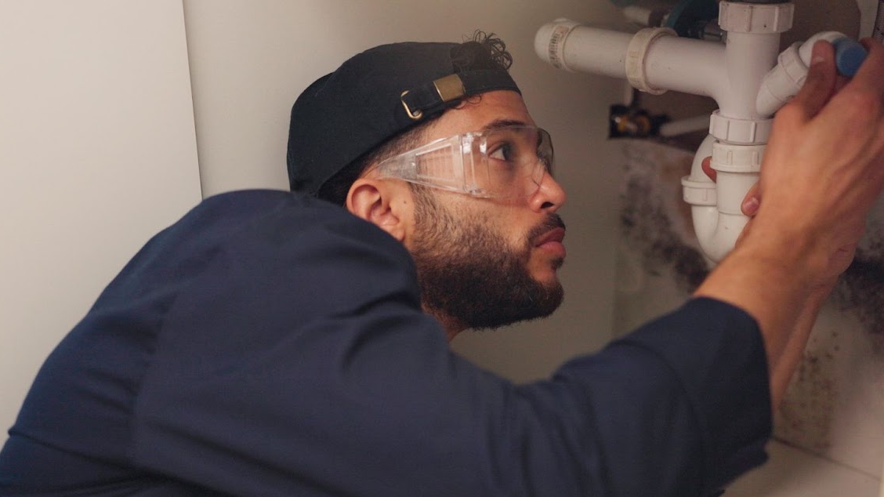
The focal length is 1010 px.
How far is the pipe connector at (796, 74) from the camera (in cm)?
90.4
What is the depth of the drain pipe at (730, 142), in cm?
99.7
